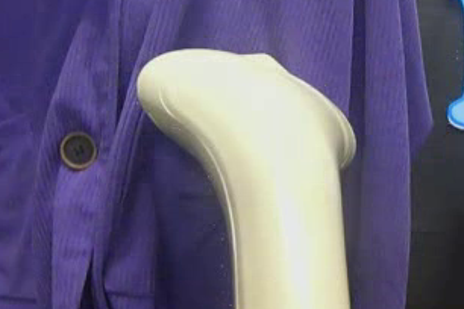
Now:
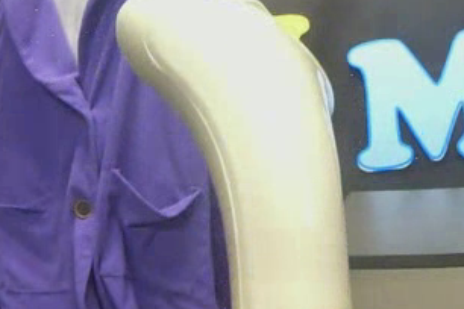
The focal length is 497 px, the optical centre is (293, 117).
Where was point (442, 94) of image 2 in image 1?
out of view
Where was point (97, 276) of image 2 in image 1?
[100, 291]
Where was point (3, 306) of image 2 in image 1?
out of view
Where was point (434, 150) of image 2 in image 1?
out of view
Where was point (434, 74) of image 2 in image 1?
out of view
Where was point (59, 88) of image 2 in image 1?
out of view
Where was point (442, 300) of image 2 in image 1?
out of view
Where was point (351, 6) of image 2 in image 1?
out of view
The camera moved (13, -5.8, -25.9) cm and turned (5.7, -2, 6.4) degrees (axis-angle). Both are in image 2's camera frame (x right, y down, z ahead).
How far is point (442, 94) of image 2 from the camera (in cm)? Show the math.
Same point in image 1: out of view, so can't triangulate
Estimated depth ~ 97.6 cm
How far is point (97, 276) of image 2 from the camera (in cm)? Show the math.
Same point in image 1: (100, 291)
Lens distortion: too large to triangulate
Estimated depth ~ 48.2 cm
